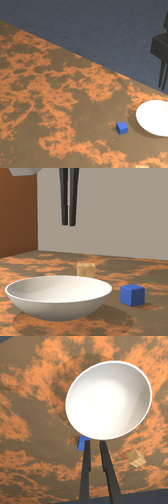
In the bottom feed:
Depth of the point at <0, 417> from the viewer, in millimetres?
approximately 269 millimetres
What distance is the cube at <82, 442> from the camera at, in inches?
approximately 11.1 inches
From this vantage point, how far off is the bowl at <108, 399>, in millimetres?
approximately 235 millimetres
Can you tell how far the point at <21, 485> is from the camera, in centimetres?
approximately 50.3 centimetres
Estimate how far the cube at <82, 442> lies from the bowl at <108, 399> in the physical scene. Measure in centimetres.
approximately 14.4 centimetres
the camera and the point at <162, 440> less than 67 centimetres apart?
yes
